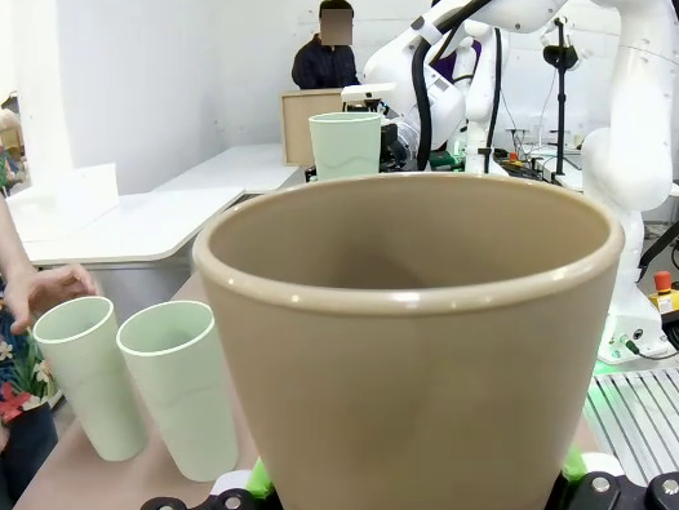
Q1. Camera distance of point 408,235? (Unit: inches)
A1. 4.8

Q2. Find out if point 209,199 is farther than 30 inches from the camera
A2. yes

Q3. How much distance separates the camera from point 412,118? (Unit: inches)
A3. 29.1

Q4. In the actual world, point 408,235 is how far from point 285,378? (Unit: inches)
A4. 2.5

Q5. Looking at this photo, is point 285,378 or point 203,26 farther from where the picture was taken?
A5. point 203,26

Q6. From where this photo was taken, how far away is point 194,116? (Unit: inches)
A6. 110.3

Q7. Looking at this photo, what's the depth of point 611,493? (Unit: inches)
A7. 3.2

